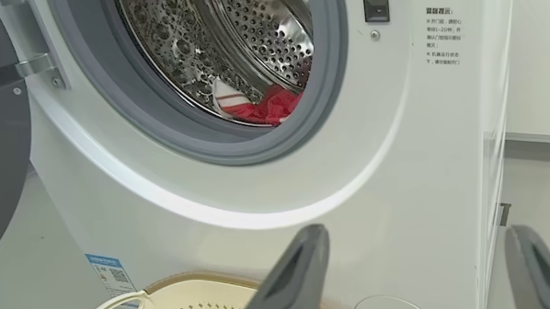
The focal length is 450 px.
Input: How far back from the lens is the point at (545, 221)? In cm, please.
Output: 73.5
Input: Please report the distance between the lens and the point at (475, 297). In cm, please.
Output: 44.0
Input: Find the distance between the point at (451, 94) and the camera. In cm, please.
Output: 35.1
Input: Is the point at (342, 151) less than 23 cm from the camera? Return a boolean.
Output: false
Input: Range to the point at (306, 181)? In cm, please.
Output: 48.5
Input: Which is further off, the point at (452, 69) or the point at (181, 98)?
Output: point at (181, 98)
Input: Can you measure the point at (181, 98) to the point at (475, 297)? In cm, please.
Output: 41.6
